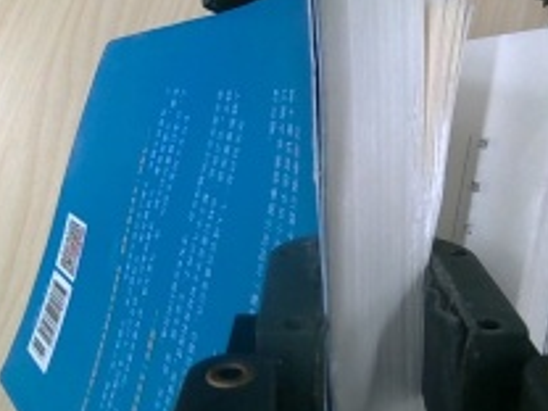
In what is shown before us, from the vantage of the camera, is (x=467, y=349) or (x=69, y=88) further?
(x=69, y=88)

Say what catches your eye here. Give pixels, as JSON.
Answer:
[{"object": "blue cover", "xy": [188, 219]}]

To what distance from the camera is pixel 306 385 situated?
77 millimetres

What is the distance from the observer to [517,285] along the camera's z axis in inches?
4.57

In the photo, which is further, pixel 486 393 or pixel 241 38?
pixel 241 38

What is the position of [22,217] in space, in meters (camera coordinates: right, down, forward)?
(-0.141, 0.007, 0.331)

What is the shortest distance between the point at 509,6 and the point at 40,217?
0.949 ft

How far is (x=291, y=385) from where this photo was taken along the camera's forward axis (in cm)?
7.7

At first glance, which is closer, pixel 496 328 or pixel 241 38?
pixel 496 328

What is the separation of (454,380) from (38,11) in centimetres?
36.9

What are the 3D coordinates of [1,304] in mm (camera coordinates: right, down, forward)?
(-147, 54, 316)

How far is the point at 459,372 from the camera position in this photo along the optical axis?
0.252ft

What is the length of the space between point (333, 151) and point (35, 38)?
330 millimetres

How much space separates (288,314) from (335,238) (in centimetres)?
1.5

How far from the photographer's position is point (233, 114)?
0.182m

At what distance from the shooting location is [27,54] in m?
0.364

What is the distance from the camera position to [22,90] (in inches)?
14.04

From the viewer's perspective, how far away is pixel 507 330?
0.075 meters
